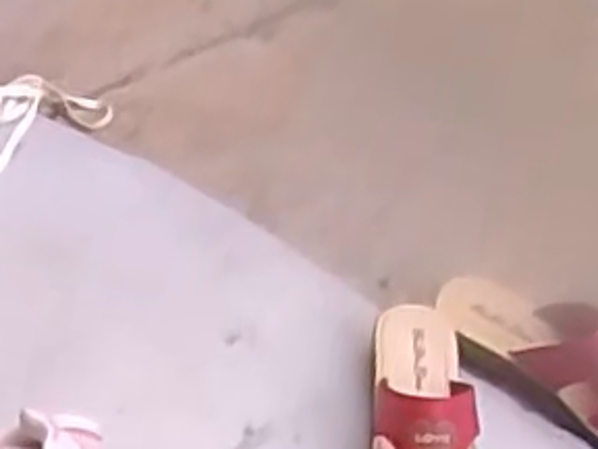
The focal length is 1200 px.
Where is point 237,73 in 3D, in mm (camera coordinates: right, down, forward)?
(-63, -153, 1236)

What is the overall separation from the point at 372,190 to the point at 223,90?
186 millimetres

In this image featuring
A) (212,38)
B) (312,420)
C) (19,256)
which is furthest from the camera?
(212,38)

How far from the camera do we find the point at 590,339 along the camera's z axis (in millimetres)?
922

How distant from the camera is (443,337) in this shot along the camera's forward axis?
0.950m

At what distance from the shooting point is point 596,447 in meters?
0.918

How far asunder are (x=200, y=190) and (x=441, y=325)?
27.3 centimetres

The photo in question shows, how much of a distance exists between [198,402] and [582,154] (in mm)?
504

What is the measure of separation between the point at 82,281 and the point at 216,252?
0.120m

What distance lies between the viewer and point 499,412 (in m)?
0.940

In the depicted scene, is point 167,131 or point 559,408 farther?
point 167,131

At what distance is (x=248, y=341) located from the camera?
99.0cm

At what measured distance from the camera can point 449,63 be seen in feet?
4.334

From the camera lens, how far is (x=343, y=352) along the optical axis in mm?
962

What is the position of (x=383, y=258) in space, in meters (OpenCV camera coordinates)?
(0.075, 0.031, 1.080)

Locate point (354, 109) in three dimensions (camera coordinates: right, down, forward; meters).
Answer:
(0.055, -0.116, 1.231)

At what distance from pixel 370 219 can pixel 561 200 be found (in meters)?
0.189

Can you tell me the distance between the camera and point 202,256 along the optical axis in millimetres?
1040

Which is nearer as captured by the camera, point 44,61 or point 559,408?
point 559,408

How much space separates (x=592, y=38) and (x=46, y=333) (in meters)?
0.714

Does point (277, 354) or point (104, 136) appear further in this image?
point (104, 136)

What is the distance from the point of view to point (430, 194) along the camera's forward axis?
46.38 inches

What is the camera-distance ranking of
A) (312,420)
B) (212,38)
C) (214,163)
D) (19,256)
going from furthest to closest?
(212,38)
(214,163)
(19,256)
(312,420)
